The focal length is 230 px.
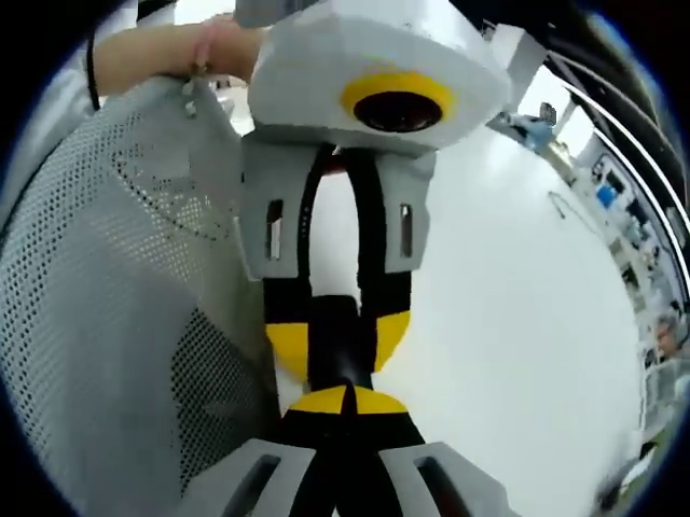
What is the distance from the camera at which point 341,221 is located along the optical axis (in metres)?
0.206

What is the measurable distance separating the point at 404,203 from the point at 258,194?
0.064 meters

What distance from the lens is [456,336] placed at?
0.547 ft

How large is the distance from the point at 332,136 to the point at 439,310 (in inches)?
6.12

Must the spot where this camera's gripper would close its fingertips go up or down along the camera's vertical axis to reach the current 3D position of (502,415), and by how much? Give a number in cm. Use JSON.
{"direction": "down", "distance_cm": 6.2}

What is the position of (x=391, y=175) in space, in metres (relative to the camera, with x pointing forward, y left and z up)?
(0.091, -0.020, 0.045)

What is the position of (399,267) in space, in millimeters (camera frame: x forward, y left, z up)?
(112, -27, 5)

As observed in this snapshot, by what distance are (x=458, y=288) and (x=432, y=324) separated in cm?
4.9

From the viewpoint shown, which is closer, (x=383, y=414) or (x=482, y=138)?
(x=383, y=414)

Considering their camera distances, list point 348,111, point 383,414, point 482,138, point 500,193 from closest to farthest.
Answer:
1. point 348,111
2. point 383,414
3. point 500,193
4. point 482,138

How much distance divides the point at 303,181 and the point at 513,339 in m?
0.224

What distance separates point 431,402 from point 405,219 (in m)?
0.126

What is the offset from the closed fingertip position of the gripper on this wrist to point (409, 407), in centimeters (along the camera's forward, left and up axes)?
(0.7, -3.2, -3.4)

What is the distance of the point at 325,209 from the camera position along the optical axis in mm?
211

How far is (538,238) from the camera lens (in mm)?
271

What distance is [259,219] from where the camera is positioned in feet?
0.285

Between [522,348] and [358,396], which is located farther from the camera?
[522,348]

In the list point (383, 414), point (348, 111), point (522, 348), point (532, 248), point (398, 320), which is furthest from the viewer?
point (532, 248)

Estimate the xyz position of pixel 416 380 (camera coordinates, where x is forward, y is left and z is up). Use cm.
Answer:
(14.6, -5.1, -7.3)

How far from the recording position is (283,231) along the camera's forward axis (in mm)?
91

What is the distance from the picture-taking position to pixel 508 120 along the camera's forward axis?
1.662 m

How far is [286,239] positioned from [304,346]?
56mm

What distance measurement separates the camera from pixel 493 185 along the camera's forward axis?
31.7cm

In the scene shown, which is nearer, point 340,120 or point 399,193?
point 340,120

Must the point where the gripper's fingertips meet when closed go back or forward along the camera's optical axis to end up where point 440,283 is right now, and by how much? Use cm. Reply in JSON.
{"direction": "forward", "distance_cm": 6.2}

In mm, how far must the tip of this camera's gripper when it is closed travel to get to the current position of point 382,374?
25

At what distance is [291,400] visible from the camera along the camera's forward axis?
0.126 metres
